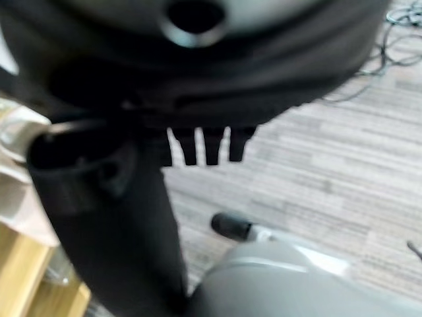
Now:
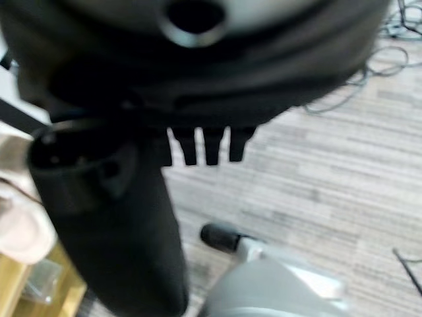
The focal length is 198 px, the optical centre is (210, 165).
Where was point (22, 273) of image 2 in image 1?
[45, 254]
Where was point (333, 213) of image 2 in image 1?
[345, 205]
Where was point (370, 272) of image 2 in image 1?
[380, 263]
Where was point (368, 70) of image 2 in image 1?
[388, 59]
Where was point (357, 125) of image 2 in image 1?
[373, 116]
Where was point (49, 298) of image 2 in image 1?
[65, 279]
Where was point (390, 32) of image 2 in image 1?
[412, 20]
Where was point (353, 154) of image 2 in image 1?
[367, 146]
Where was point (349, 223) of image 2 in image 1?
[361, 215]
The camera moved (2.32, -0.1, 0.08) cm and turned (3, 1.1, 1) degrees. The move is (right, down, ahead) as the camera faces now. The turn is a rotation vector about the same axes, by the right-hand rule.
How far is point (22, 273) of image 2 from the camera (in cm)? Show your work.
In image 1: (45, 254)
Lens distortion: small
Corrected for the turn = (45, 254) rotated by (-3, -1.1, -1) degrees = (36, 271)
Disparity in x = 36 - 22 = 14 px
Pixels from centre = 36 - 210 = -174 px
Depth = (focal length × move right - pixels from centre × move ahead) / disparity = (198 × 2.32 - (-174) × 0.08) / 14 = (459.36 - (-13.92)) / 14 = 473.28 / 14 = 33.8 cm
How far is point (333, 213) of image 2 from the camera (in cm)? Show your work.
In image 1: (345, 205)
Lens distortion: small
Corrected for the turn = (345, 205) rotated by (-3, -1.1, -1) degrees = (342, 213)
Disparity in x = 342 - 333 = 9 px, too small to triangulate
Depth by eye ≈ 53.1 cm
